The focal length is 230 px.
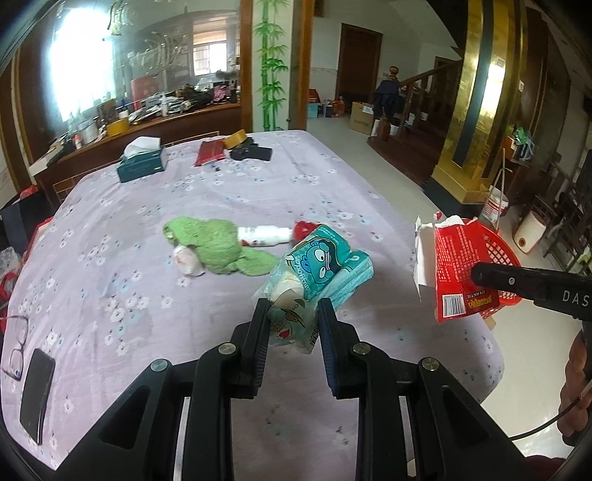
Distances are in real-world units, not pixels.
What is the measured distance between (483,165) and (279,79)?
1.72m

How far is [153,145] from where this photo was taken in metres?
0.49

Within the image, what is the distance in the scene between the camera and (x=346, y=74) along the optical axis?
3622mm

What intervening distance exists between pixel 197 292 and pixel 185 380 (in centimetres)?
23.2

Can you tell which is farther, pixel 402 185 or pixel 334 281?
pixel 402 185

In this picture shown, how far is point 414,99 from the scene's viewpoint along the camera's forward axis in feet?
8.10

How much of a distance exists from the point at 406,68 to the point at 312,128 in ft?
10.14

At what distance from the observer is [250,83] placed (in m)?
0.75

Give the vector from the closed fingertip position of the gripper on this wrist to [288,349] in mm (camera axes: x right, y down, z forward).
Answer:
(-7, 77, 100)

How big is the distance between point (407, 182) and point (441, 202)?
478 millimetres

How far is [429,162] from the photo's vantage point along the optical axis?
2142mm

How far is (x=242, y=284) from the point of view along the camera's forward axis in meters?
0.29

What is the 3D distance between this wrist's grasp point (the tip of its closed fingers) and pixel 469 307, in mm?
142

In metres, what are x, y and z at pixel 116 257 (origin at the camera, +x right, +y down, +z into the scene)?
(-0.313, 0.020, 0.310)

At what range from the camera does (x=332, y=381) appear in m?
0.07

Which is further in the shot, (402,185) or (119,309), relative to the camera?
(402,185)

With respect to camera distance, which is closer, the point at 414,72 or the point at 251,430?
the point at 251,430

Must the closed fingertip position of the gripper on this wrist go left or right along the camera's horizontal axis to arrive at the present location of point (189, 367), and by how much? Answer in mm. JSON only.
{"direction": "left", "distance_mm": 39}

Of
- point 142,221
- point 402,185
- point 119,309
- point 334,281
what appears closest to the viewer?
point 334,281

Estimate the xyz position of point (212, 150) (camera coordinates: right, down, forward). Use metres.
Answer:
(-0.230, -0.270, 0.572)

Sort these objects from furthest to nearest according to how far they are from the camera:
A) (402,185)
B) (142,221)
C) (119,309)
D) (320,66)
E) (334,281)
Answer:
(320,66) → (402,185) → (142,221) → (119,309) → (334,281)

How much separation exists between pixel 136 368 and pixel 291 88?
1156 millimetres

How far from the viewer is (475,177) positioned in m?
1.41

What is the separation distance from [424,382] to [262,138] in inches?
29.89

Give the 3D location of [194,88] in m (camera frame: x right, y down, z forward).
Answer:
(-0.448, -0.701, 0.761)

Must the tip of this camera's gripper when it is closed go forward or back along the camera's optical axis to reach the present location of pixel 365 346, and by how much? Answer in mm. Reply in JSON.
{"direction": "back", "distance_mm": 54}

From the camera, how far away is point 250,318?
257 millimetres
